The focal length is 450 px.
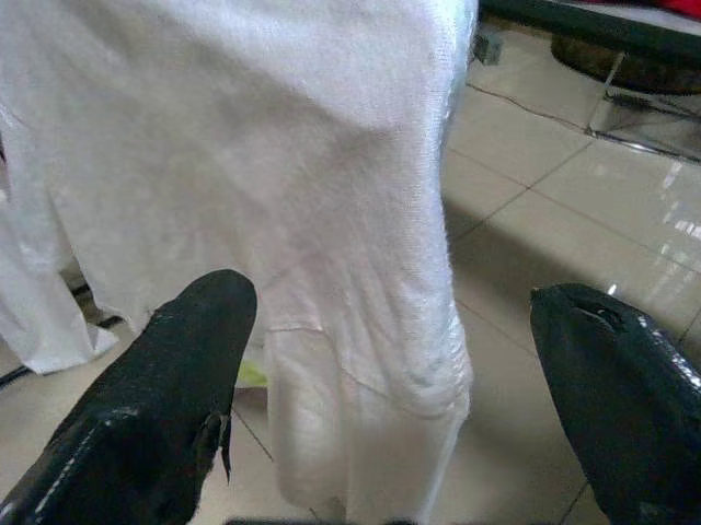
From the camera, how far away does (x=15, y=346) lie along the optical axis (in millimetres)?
830

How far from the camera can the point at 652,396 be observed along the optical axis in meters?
0.065

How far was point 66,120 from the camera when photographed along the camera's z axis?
0.353 m

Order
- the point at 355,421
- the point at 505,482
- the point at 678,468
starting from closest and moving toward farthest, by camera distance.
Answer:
the point at 678,468, the point at 355,421, the point at 505,482

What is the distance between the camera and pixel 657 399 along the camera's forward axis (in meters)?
0.064

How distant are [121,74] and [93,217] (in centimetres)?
18.1

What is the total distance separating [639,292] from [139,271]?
1.089 m

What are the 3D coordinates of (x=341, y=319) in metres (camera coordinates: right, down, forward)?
(-0.007, 0.032, 0.244)

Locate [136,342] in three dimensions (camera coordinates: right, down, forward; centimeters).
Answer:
(-3.5, 1.3, 7.1)

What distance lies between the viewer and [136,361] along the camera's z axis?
2.51 inches

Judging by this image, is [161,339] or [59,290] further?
[59,290]

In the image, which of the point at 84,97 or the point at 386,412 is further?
the point at 84,97

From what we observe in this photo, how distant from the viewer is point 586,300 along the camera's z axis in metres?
0.083

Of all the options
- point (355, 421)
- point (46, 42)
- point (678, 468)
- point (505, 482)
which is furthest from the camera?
point (505, 482)

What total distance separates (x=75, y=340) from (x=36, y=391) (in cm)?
12.5

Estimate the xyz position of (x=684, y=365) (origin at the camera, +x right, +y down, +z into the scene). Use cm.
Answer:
(5.1, 1.6, 6.8)

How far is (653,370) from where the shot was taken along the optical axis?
6.6 centimetres

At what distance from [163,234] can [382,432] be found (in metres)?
0.247

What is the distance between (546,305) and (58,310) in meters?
0.942

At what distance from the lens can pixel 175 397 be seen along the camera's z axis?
0.207ft

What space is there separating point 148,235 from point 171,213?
55mm

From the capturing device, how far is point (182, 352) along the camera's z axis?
6.8cm
